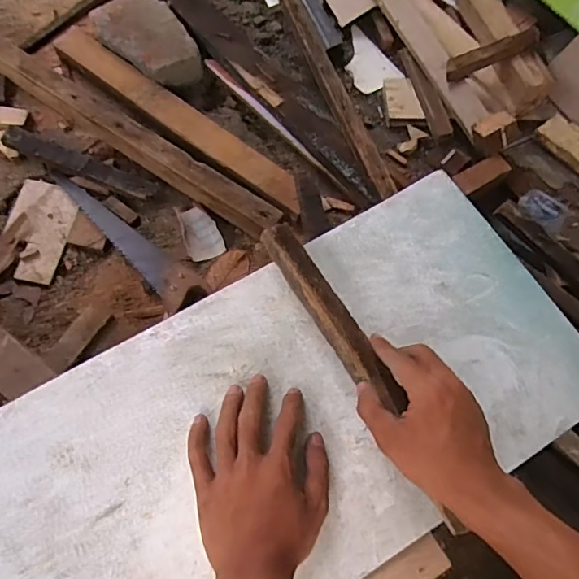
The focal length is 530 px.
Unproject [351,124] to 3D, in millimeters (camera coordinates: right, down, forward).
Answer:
(100, -264, 842)

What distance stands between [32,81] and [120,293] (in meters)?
0.418

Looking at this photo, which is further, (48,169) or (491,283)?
(48,169)

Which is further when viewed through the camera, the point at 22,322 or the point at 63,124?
the point at 63,124

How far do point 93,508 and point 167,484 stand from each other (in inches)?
2.52

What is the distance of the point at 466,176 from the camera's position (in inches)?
33.52

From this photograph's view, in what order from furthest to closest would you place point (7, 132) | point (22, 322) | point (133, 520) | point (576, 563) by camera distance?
point (7, 132) > point (22, 322) > point (133, 520) > point (576, 563)

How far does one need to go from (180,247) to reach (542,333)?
0.554 metres

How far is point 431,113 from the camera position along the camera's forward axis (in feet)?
3.069

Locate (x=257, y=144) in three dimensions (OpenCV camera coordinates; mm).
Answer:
(-57, -259, 937)

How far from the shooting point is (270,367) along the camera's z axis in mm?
493

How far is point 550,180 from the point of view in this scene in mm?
929

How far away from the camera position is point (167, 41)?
91.2 centimetres

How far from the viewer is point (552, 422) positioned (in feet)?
1.580

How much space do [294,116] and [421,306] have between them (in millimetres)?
477

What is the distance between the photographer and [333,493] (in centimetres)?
45.4

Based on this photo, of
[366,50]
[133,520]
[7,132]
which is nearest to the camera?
[133,520]

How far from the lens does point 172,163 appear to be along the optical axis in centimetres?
84.3

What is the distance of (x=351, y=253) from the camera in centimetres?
54.4

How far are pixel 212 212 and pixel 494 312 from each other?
0.499 meters

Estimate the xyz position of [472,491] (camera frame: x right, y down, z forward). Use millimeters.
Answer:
(127, 140, 363)

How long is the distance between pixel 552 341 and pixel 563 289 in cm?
35.8

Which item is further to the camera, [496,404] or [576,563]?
[496,404]
